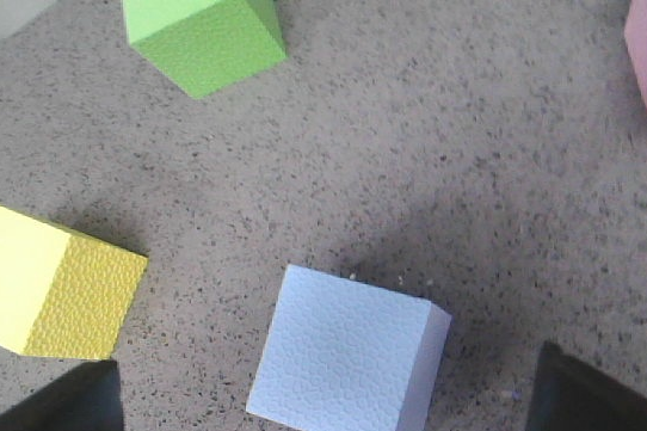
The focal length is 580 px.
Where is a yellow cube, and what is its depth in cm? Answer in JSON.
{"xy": [36, 285], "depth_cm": 27.2}
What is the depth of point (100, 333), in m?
0.311
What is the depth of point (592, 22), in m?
0.270
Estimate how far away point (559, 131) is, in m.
0.266
